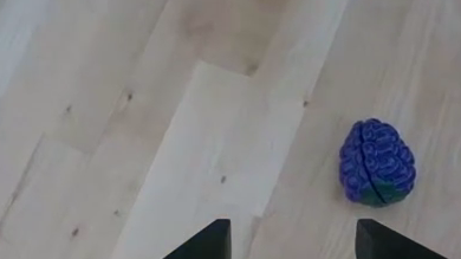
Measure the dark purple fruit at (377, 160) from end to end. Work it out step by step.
True span: about 5.9 cm
Edges: (377, 120), (377, 206)
Span in pixels = 206 - 120 = 86 px
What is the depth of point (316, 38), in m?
0.302
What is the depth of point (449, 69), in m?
0.290
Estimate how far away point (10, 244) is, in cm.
28.8
